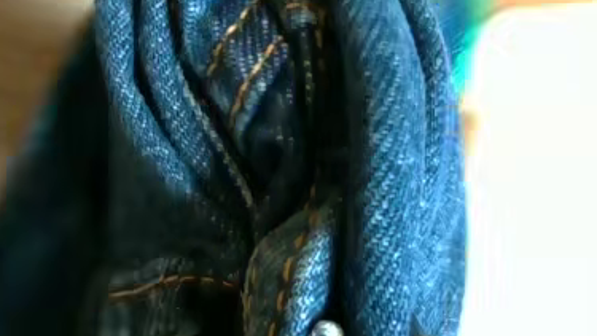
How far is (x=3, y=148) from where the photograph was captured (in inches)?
7.64

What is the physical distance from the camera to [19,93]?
19.3 cm

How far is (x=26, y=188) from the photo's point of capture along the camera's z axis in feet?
0.659

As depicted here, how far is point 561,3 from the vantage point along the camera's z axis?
0.403 metres

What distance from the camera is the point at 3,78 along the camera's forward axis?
0.188 meters

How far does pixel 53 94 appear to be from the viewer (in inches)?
7.85

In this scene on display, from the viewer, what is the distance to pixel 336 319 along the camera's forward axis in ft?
0.230
